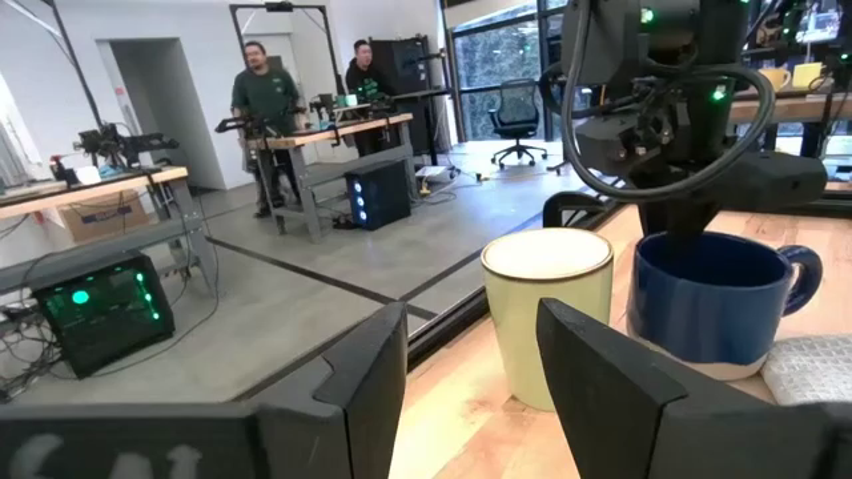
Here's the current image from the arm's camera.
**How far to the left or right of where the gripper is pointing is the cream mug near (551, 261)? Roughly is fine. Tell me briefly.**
Probably 7 centimeters right.

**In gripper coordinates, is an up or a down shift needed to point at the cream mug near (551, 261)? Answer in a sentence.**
Go down.

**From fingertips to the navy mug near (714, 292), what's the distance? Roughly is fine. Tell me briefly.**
approx 27 centimeters

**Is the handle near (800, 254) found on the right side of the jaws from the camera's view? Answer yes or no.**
Yes.

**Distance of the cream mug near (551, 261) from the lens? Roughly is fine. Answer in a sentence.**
Its depth is about 30 centimeters.

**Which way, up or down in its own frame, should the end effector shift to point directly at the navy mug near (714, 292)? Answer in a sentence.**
Move the gripper down.

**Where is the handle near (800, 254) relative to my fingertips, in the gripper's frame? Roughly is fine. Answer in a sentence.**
Move 28 centimeters right, 7 centimeters down and 22 centimeters forward.

